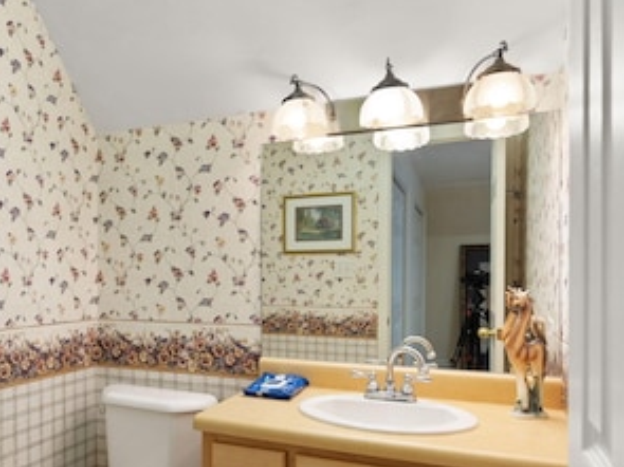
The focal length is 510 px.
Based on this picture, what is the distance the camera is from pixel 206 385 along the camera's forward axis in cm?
202

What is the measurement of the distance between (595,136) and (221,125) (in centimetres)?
163

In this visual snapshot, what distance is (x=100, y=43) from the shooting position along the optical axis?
1.96 metres

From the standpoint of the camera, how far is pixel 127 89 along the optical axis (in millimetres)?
2069

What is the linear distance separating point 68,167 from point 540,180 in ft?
5.66

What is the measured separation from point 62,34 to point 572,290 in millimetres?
1984

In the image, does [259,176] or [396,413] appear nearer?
[396,413]

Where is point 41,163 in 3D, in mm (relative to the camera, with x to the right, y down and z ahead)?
(-1073, -276, 1867)

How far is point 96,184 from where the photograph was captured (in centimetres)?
220

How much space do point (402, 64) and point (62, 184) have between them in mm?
1365

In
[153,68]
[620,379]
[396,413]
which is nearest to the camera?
[620,379]

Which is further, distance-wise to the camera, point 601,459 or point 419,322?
point 419,322

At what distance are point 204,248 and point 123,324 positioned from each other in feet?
1.71

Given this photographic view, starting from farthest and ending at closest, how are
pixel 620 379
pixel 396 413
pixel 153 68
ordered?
pixel 153 68 → pixel 396 413 → pixel 620 379

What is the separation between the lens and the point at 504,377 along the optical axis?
1773mm

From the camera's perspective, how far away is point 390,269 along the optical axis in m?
1.93

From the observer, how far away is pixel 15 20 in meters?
1.78

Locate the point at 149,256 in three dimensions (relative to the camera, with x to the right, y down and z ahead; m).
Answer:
(-0.72, 0.11, 2.13)

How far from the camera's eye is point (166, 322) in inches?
82.3

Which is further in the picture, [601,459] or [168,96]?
[168,96]

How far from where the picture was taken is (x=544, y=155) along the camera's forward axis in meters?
1.82

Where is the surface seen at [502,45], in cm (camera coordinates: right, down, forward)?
(56, -57, 186)

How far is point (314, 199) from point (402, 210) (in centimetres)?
32
